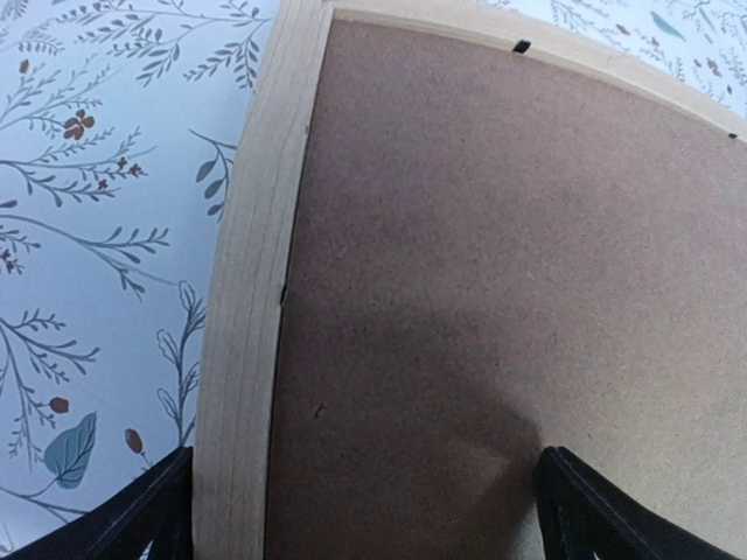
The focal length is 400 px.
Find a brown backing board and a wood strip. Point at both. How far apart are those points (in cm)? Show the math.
Brown backing board: pixel (519, 263), depth ≈ 11.6 cm
Wood strip: pixel (235, 405), depth ≈ 9.2 cm
Gap in the image plane ≈ 8.7 cm
Depth gap = 11.6 - 9.2 = 2.4 cm
Straight-line distance = sqrt(gap in the image plane^2 + depth gap^2) = sqrt(8.7^2 + 2.4^2) = 9.0 cm
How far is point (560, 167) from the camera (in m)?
0.12
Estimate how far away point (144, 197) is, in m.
0.12
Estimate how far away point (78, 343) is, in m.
0.10
